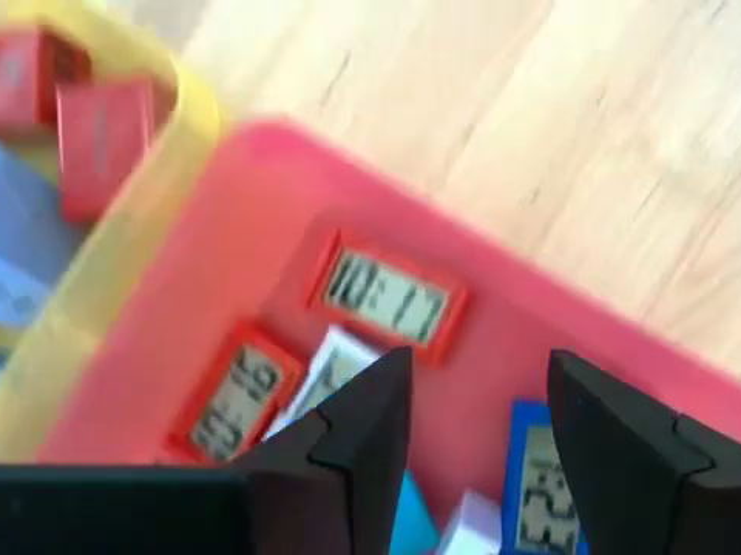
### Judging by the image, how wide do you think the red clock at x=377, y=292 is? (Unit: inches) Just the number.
1.3

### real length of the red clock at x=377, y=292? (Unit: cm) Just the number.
6.0

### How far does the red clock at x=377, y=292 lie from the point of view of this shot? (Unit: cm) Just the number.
19.7

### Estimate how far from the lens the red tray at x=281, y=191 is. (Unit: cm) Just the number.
18.8

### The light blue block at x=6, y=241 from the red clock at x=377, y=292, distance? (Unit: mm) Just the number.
138

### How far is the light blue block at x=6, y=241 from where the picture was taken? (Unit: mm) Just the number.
183

